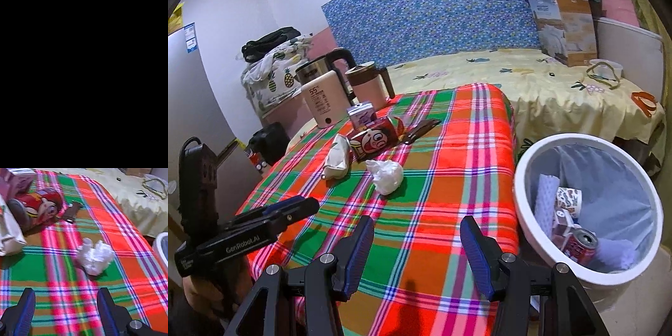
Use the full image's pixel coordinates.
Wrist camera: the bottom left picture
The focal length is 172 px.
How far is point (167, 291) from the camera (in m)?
0.233
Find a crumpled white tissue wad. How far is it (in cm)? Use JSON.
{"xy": [95, 257], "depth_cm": 20.6}
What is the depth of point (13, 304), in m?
0.159
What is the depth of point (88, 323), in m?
0.166
